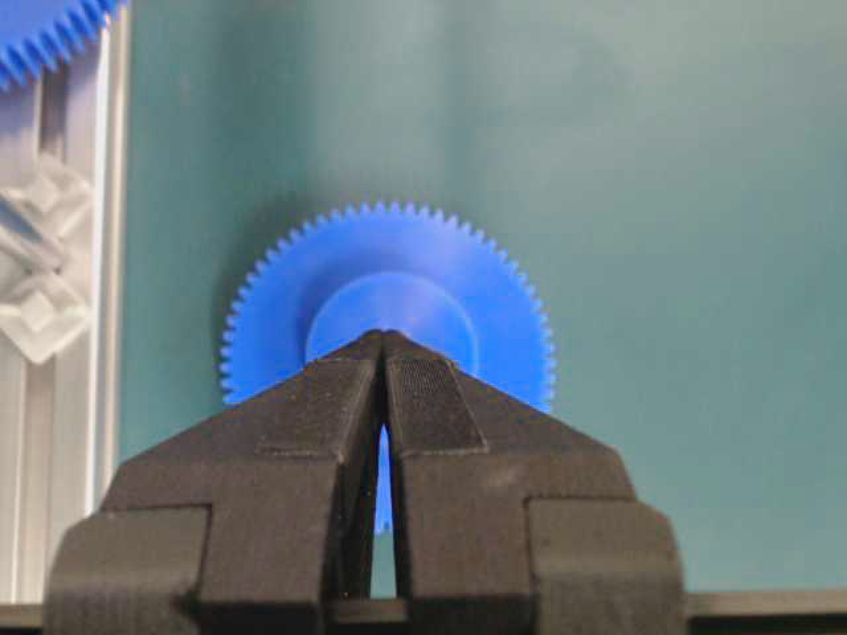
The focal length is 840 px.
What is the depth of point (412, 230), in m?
0.27
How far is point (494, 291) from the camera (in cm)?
27.1
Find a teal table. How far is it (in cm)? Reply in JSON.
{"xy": [662, 197], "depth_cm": 29.5}
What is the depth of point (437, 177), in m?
0.29
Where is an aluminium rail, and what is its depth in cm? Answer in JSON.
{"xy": [73, 397], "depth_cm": 24.0}
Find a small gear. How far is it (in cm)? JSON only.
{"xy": [387, 307], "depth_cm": 25.7}
